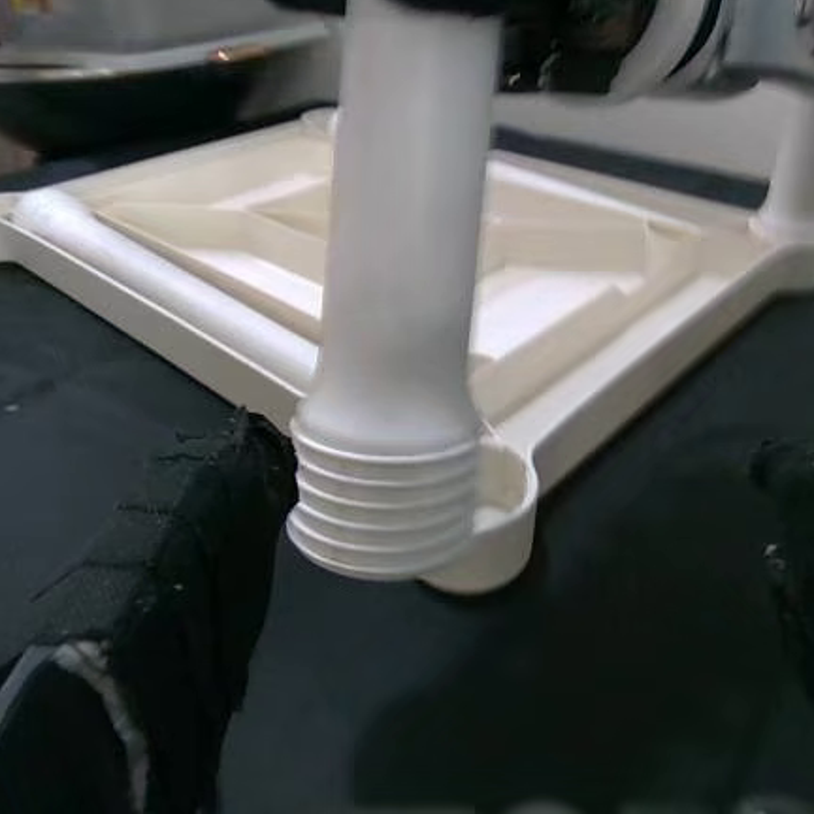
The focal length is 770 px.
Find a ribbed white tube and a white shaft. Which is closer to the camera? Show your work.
Ribbed white tube: at (385, 428), depth ≈ 19.5 cm
White shaft: at (796, 215), depth ≈ 48.9 cm
Comparison: 19.5 < 48.9
Answer: ribbed white tube
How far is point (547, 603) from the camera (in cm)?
28.1
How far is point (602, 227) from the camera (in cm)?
51.0
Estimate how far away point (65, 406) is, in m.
0.39
